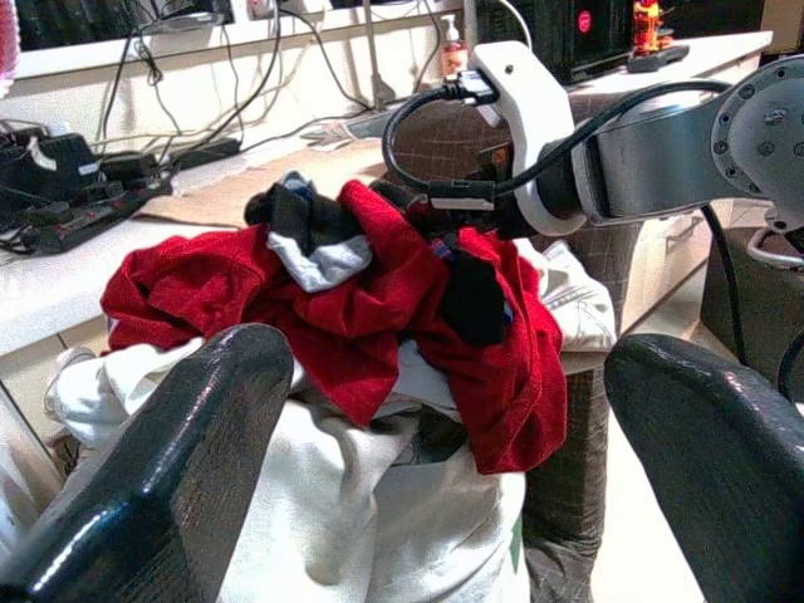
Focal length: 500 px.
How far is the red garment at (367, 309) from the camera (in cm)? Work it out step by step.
Real size ~ 29.3 cm
Opposite edges: (165, 241), (563, 376)
Size in pixels = sqrt((563 - 165)**2 + (376 - 241)**2) = 420 px
Distance from the camera = focal length * real size / size in pixels = 500 * 29.3 / 420 = 34.9 cm
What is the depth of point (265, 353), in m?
0.087
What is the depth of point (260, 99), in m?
1.029
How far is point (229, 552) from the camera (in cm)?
7.5
